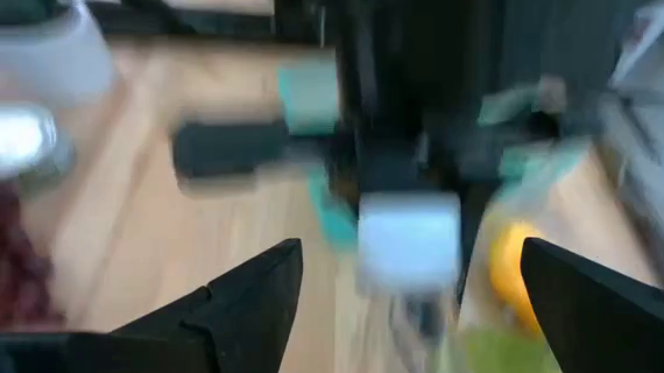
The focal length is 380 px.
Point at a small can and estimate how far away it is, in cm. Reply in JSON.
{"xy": [37, 150], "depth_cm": 32.4}
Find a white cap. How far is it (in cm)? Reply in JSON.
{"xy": [410, 222], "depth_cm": 13.2}
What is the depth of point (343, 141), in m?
0.136
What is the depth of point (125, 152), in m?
0.355
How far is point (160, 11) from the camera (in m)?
0.445
